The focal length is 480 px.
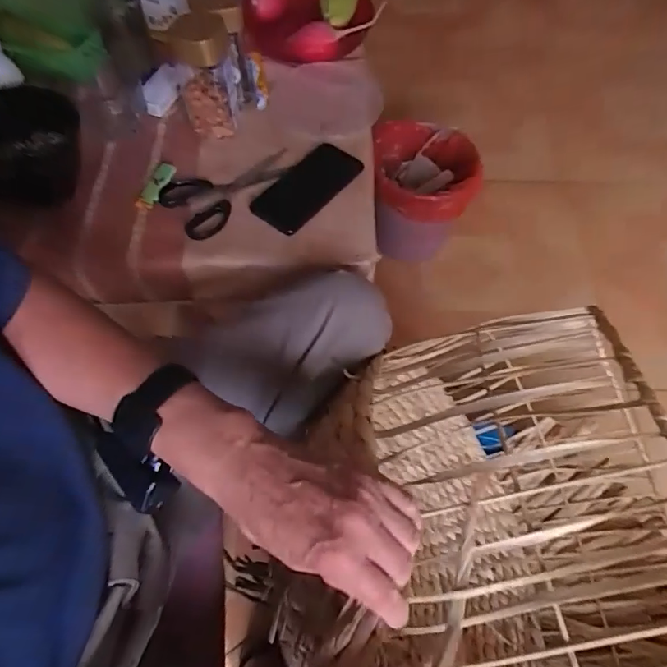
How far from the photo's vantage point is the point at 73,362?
1.176ft

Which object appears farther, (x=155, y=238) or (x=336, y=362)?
(x=155, y=238)

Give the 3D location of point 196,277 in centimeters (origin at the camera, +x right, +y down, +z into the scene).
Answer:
(-17.5, -7.2, 61.0)

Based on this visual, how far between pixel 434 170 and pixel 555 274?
1.198 ft

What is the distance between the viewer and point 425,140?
1034 millimetres

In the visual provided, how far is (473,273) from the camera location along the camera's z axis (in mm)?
1160

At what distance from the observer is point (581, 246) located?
1.108m

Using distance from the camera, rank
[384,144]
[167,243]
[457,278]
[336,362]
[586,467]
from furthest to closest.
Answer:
[457,278]
[384,144]
[586,467]
[167,243]
[336,362]

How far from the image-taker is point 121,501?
0.402 meters

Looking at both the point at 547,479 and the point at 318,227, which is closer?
the point at 318,227

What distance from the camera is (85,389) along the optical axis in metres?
0.363

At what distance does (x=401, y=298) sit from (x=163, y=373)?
90.8 cm

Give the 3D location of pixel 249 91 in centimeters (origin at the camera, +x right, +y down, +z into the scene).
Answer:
(-12.9, -37.0, 73.1)

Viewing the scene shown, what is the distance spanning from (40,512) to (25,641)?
7.3cm

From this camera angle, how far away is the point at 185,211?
0.629 metres

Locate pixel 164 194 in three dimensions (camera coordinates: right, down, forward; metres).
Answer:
(-0.226, -0.187, 0.641)

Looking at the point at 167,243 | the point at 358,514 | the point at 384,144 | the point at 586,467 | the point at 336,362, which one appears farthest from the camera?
the point at 384,144

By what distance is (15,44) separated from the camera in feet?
2.281

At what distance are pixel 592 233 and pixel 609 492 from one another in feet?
2.087

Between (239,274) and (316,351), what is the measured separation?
0.172 metres

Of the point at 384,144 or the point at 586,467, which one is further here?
the point at 384,144

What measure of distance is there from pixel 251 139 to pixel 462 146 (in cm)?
51.2

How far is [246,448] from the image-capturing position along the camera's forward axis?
13.07 inches
